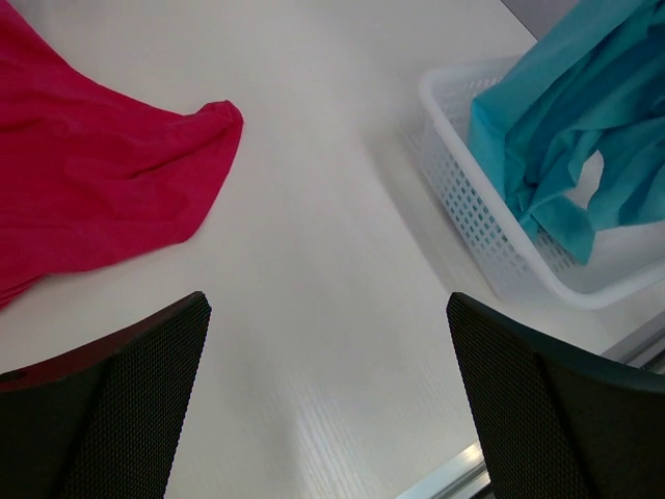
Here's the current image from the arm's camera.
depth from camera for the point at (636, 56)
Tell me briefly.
Roughly 32.2 cm from the viewpoint.
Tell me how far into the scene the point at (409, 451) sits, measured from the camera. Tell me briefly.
Roughly 32.8 cm.
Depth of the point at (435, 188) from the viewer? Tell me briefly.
Maybe 44.2 cm.
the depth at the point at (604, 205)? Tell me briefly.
About 36.6 cm.
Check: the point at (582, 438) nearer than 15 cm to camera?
Yes
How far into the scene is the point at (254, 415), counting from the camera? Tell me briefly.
31.4 cm, roughly.
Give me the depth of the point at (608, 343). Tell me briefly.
I'd say 42.1 cm.
